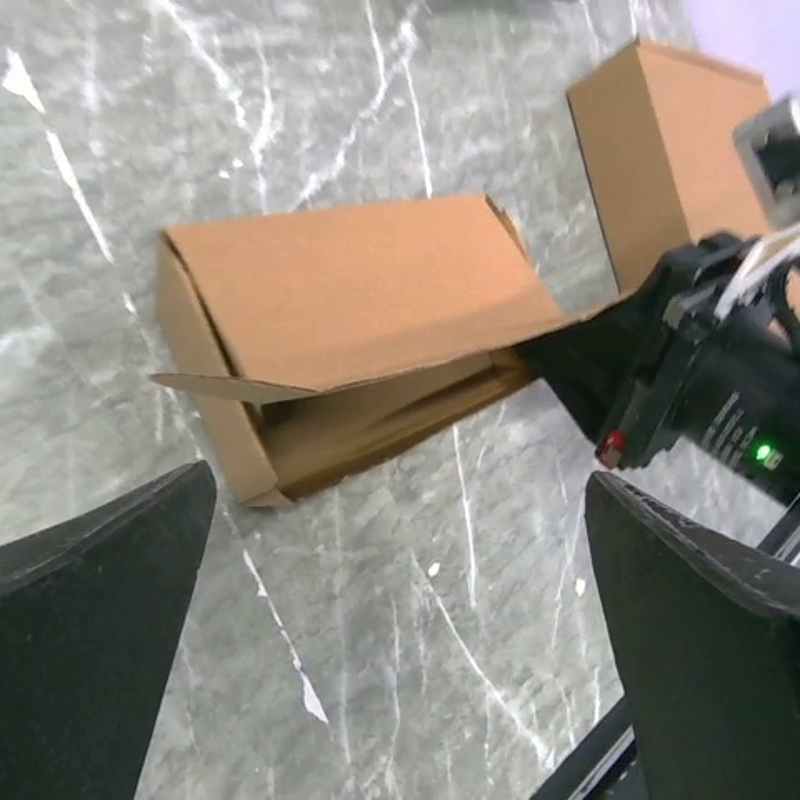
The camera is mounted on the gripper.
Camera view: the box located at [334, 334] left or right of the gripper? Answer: Left
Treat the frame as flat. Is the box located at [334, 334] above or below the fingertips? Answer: Above
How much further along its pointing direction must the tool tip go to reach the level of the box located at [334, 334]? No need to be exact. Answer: About 4 inches
